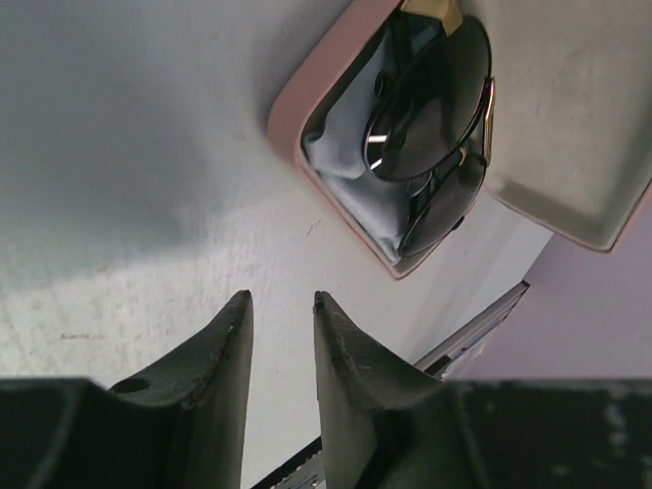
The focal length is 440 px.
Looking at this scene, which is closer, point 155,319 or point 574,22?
point 574,22

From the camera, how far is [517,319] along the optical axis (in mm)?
746

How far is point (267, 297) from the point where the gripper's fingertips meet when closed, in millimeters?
46

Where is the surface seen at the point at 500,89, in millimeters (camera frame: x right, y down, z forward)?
(64, -58, 168)

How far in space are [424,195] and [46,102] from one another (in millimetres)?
146

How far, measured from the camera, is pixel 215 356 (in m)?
0.086

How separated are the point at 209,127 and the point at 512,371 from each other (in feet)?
2.613

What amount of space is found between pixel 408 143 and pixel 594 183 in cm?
9.1

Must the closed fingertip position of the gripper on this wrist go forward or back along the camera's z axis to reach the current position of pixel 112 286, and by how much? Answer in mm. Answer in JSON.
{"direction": "back", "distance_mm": 22}

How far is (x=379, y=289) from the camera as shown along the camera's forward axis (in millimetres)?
284

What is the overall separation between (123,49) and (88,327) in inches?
3.31

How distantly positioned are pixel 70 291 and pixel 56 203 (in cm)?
3.1

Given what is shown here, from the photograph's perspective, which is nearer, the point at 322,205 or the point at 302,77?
the point at 302,77

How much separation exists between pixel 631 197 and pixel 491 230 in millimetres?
210

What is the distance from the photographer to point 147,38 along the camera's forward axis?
91 mm

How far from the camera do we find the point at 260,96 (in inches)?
4.84

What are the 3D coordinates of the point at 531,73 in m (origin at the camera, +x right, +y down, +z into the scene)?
(0.068, -0.057, 0.152)

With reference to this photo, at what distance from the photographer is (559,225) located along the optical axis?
0.755 ft

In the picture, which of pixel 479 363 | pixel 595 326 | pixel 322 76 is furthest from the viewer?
pixel 479 363

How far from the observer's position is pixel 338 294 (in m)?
0.244

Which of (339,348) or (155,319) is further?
(155,319)

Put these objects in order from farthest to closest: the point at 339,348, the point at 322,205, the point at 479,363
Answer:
the point at 479,363
the point at 322,205
the point at 339,348

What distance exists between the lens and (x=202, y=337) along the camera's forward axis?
9.7 centimetres

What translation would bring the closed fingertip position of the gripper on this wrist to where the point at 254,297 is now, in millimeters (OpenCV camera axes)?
(-16, 5, 37)

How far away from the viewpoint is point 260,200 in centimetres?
15.0

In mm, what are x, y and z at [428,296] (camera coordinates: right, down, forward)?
(84, 44, 375)

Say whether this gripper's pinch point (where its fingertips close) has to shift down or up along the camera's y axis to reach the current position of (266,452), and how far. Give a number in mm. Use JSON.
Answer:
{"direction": "down", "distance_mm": 144}
